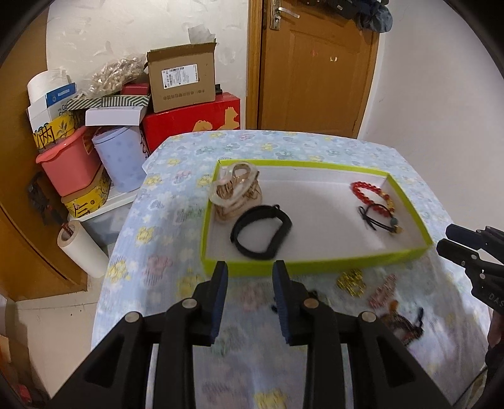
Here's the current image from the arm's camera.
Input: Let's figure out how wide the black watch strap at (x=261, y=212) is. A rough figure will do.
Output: 0.05 metres
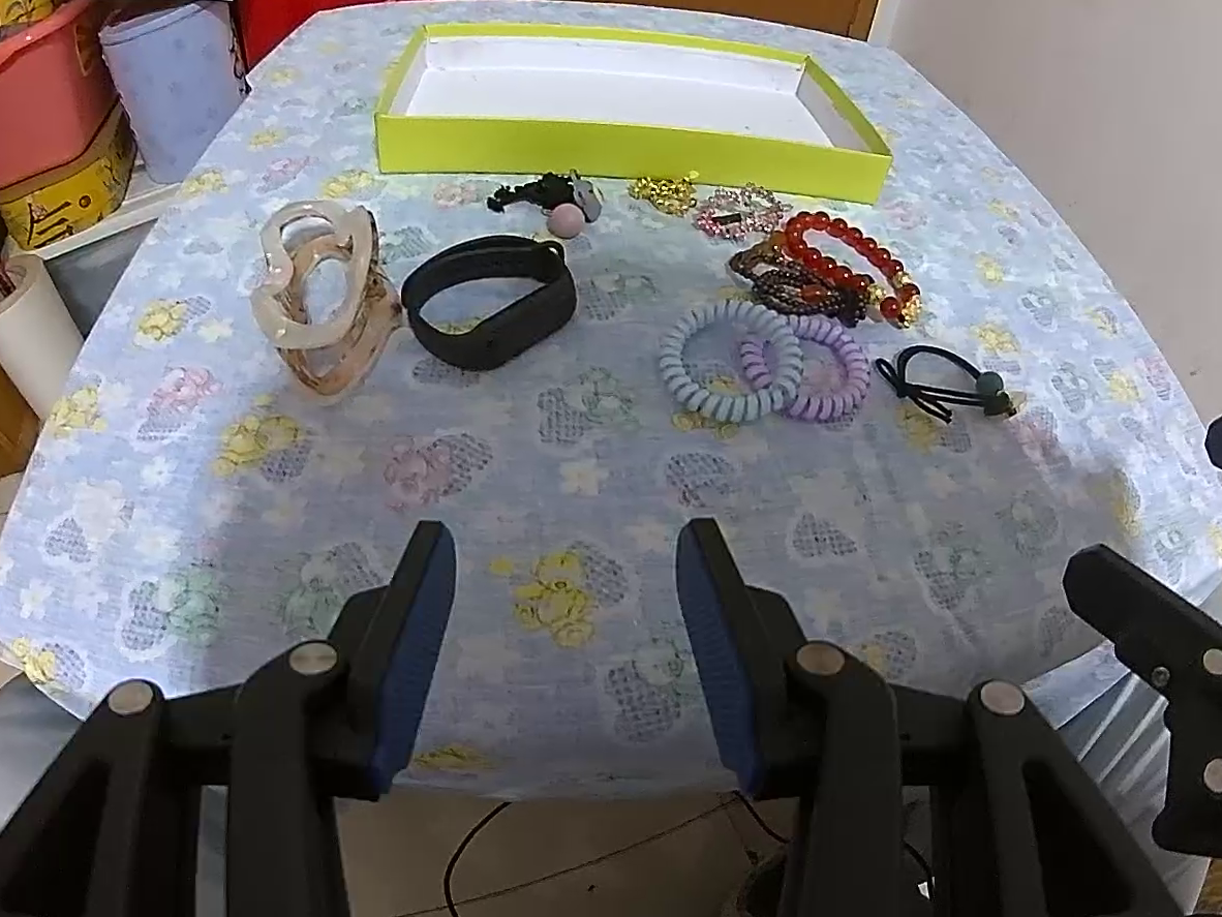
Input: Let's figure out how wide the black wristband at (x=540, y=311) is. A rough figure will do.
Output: 0.06 metres
